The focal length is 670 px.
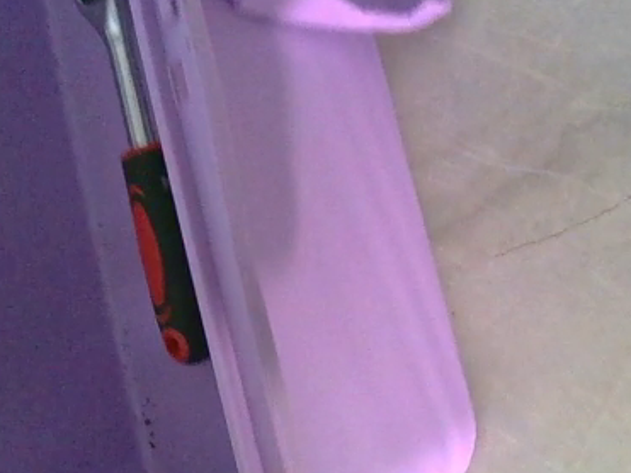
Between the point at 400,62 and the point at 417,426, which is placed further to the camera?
the point at 400,62

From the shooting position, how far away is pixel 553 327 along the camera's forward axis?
13.9cm

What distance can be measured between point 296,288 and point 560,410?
0.07 meters

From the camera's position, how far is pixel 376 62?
5.84 inches

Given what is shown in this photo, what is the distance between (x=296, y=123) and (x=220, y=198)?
0.03 metres

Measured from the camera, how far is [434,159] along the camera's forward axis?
0.16 m

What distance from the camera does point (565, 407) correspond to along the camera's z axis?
138 millimetres

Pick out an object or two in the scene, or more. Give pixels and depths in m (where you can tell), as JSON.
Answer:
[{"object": "purple box", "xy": [346, 305], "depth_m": 0.111}, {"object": "ratchet wrench", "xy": [150, 228]}]

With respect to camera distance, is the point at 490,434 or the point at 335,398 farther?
the point at 490,434

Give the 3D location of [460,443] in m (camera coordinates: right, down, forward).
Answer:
(0.033, 0.047, 0.147)

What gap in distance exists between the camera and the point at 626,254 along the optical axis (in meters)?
0.13

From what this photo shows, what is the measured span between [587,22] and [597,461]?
0.09 metres

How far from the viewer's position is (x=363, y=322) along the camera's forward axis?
0.372ft

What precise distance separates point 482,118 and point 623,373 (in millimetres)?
61

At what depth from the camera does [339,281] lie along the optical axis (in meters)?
0.11

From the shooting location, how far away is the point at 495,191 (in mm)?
146

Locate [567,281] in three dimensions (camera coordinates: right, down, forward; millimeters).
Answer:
(52, 9, 136)
